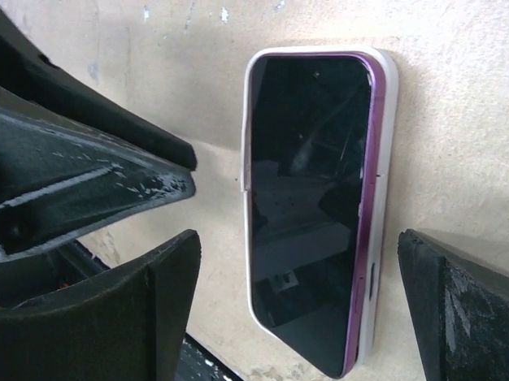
- gripper-closest of the case at (x=385, y=122) and the phone at (x=310, y=187): The phone
